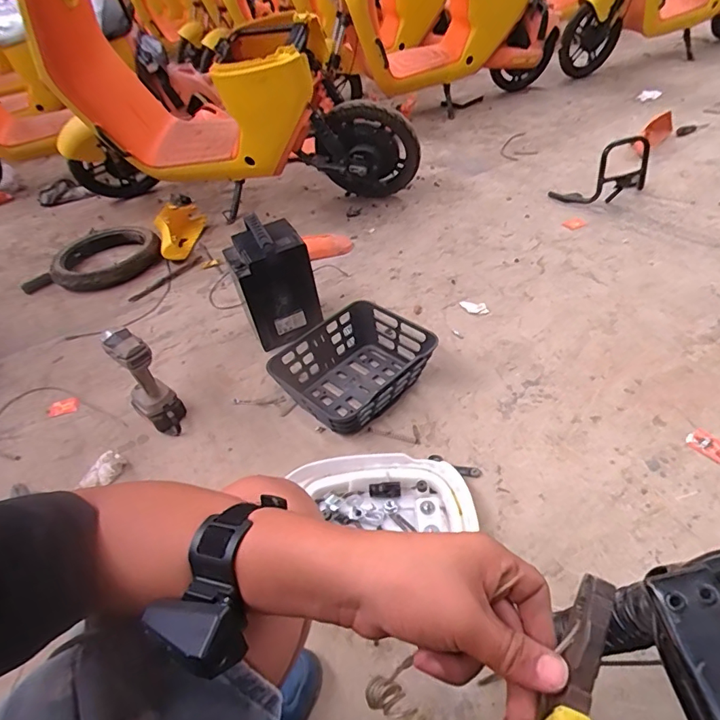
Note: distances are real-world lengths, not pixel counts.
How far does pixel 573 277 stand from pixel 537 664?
1364mm

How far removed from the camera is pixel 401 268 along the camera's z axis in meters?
1.540

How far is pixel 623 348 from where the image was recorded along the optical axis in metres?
1.163

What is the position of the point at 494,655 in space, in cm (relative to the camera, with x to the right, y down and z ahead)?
(7.1, 15.5, 25.0)

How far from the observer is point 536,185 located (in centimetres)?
194.9

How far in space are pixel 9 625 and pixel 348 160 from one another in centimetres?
168.3

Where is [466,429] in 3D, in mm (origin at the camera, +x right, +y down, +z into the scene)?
(231, 151, 1027)

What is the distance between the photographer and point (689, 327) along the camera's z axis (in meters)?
1.205

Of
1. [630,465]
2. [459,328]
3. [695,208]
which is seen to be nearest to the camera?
[630,465]

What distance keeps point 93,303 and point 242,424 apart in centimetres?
79.3

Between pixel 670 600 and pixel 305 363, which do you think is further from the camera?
pixel 305 363

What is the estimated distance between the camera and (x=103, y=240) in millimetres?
1712

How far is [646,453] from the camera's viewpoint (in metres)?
0.937

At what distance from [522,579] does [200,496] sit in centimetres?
22.9

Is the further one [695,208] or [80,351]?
[695,208]

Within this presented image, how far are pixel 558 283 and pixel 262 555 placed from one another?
4.381 ft

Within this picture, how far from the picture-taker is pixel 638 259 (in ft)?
4.824

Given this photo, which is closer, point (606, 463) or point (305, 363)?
point (606, 463)

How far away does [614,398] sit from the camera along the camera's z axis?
1053mm

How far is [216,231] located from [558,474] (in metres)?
1.447

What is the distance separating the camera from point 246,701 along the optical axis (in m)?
0.363

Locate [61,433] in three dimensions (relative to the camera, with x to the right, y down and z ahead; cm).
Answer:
(-71.7, 17.5, 114.0)

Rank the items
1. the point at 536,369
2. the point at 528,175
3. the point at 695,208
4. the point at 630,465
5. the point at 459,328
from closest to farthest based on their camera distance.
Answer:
the point at 630,465
the point at 536,369
the point at 459,328
the point at 695,208
the point at 528,175
